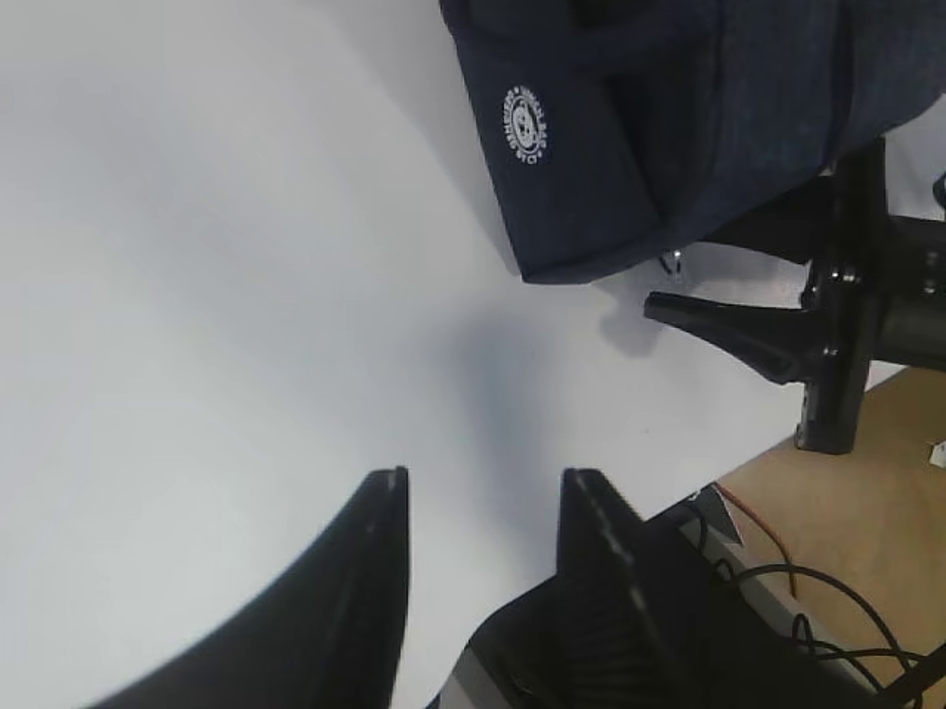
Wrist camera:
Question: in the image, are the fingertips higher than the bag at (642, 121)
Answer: Nope

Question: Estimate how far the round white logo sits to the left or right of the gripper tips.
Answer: Right: 18mm

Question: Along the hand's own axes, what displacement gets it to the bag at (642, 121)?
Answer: Right: 56mm / up: 52mm / forward: 170mm

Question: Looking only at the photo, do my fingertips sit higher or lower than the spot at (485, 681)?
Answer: Higher

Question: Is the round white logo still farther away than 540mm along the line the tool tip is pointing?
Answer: Nope

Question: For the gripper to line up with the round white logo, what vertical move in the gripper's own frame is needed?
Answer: Up: 48mm

